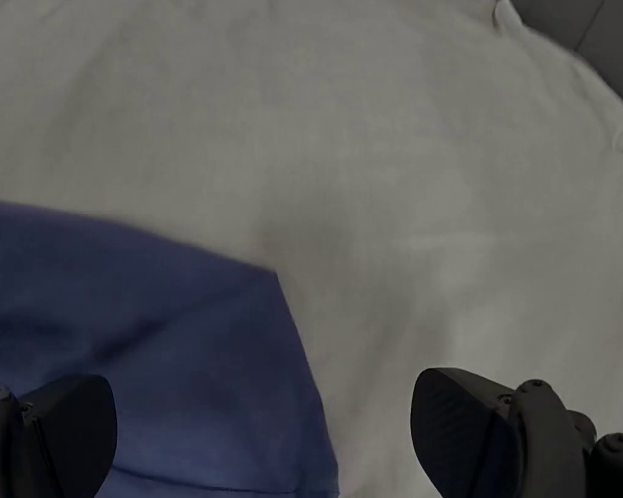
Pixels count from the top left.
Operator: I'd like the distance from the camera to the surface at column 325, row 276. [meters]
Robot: 0.18
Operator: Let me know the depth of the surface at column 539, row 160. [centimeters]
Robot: 26
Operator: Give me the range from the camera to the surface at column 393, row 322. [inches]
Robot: 7
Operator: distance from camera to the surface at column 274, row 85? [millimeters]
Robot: 245
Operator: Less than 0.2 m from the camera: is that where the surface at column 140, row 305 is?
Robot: yes
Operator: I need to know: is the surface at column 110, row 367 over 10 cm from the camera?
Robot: yes
